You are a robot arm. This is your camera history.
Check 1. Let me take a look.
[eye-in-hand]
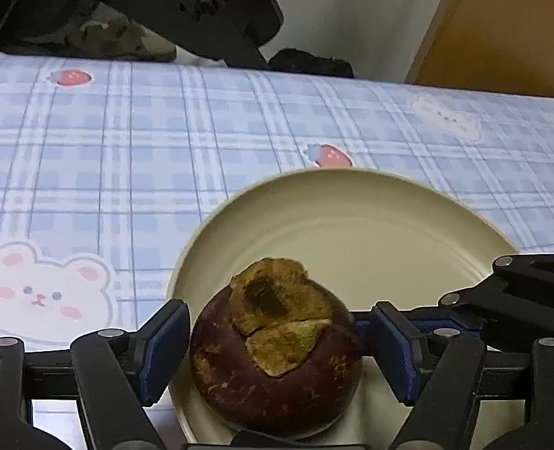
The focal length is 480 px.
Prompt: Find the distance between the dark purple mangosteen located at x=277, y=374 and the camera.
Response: 12.3 cm

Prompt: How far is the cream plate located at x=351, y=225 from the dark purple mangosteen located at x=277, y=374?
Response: 12.0 cm

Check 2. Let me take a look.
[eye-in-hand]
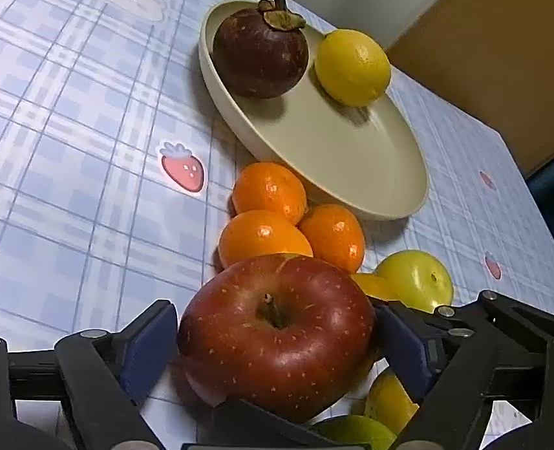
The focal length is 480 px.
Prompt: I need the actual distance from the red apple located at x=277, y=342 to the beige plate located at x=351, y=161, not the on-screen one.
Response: 19.8 cm

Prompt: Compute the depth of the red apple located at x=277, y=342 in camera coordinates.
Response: 12.1 cm

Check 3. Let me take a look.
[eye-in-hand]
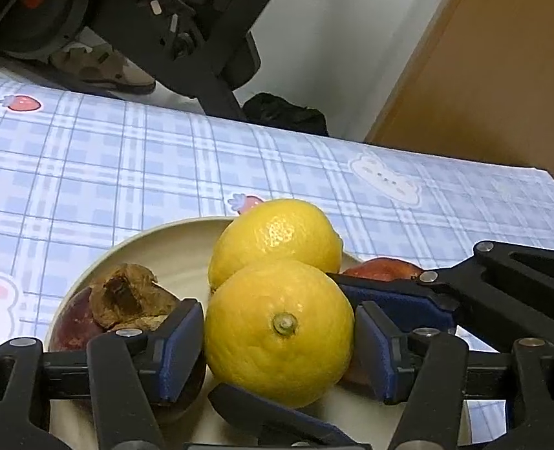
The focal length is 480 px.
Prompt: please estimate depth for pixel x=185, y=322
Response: 12.4 cm

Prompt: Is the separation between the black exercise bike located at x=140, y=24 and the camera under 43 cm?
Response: no

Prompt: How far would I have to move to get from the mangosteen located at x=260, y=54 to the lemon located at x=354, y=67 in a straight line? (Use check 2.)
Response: 9.8 cm

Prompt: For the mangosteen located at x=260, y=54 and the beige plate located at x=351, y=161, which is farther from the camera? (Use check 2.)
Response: the beige plate

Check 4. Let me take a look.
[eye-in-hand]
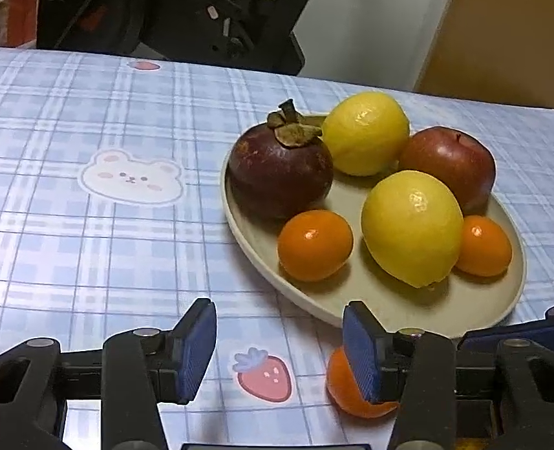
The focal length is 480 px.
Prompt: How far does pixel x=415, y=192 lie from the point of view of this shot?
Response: 24.4 cm

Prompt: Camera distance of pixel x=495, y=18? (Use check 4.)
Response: 57.0 cm

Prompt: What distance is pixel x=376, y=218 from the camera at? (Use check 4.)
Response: 24.8 cm

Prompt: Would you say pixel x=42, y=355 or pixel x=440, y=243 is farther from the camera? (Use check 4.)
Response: pixel x=440, y=243

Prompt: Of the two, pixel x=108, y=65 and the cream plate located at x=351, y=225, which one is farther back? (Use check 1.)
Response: pixel x=108, y=65

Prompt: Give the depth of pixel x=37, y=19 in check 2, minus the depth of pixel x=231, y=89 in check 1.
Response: -10.5 cm

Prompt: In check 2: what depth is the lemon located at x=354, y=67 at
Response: 33.0 cm

